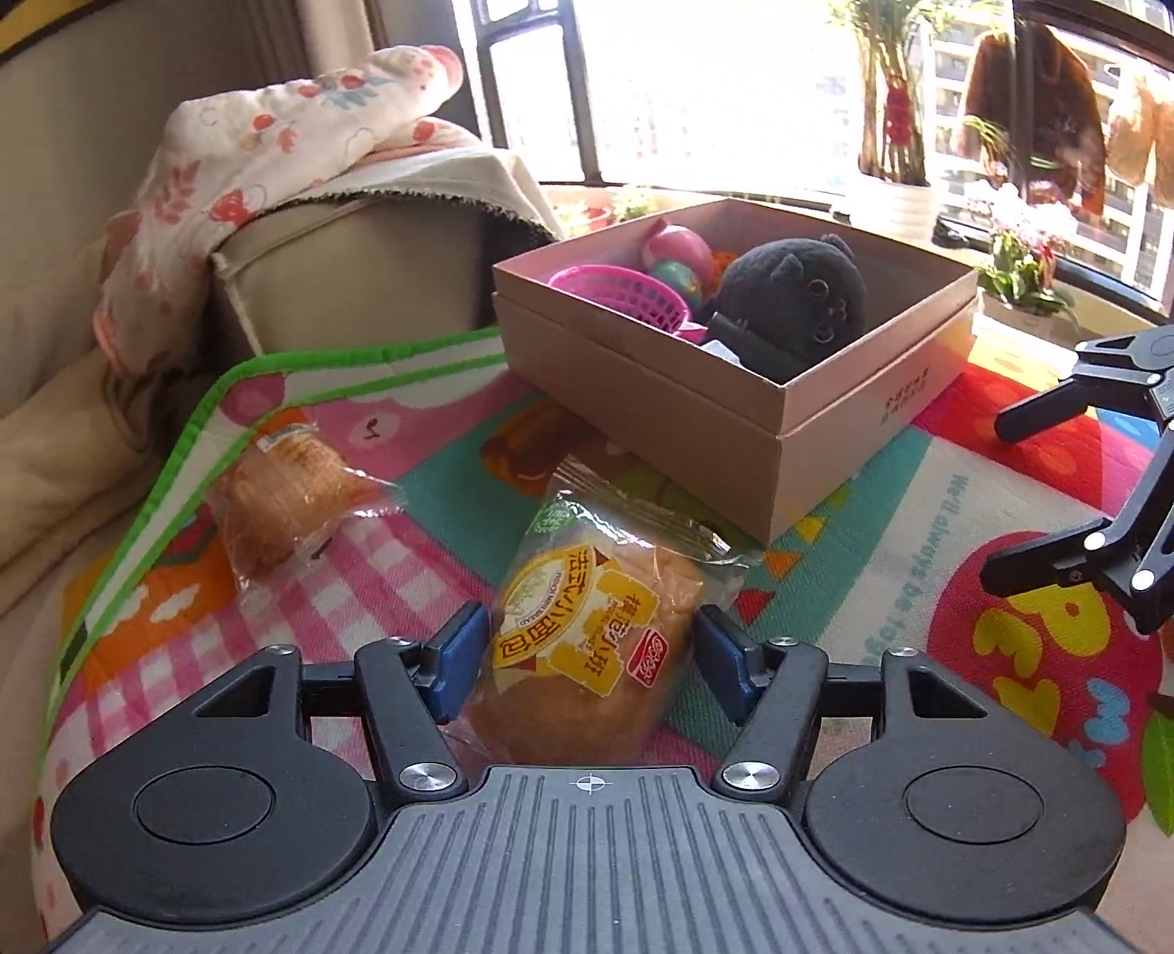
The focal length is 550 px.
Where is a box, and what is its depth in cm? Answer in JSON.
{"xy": [760, 448], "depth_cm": 17.6}
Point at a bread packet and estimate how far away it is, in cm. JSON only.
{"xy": [588, 654], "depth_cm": 12.5}
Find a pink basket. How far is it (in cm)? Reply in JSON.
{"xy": [629, 293], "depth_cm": 30.6}
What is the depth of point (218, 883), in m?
0.035
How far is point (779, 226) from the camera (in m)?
0.332
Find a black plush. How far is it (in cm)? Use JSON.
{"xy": [789, 303], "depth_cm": 23.7}
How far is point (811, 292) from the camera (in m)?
0.233
